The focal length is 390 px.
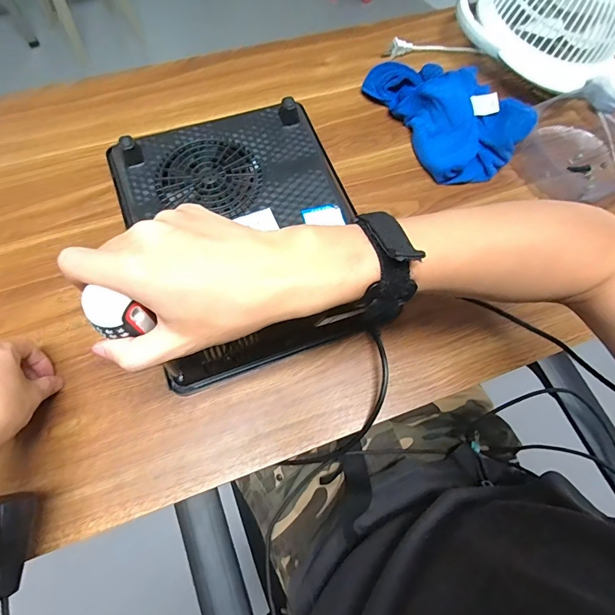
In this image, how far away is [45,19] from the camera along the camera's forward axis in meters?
1.60

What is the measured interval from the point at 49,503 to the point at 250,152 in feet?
1.44

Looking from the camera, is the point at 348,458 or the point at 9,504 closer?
the point at 9,504

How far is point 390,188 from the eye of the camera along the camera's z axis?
536 mm

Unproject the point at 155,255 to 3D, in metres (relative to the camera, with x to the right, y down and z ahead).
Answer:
(-0.083, -0.028, 0.210)

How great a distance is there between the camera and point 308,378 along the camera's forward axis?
431mm

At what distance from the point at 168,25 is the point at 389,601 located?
7.139 feet

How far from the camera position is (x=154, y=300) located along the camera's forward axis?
21.5cm

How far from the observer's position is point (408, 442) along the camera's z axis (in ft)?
1.77

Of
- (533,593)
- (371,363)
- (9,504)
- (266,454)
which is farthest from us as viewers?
(371,363)

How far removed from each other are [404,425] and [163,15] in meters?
2.08

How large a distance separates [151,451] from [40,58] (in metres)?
2.05

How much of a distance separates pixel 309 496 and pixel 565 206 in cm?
44.3

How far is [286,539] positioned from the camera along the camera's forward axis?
0.48 metres

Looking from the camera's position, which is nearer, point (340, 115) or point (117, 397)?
point (117, 397)

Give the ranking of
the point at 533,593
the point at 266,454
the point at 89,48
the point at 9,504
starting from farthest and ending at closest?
the point at 89,48
the point at 266,454
the point at 9,504
the point at 533,593

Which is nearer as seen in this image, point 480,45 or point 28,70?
point 480,45

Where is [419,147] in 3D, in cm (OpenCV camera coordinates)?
(15.8, -22.7, 54.9)

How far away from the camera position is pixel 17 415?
317 millimetres

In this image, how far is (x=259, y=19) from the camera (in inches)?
68.71

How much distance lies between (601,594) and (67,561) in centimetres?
59.2

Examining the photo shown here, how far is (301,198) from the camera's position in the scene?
456 millimetres

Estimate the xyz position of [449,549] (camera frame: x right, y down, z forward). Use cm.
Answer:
(12.6, 21.5, 34.4)
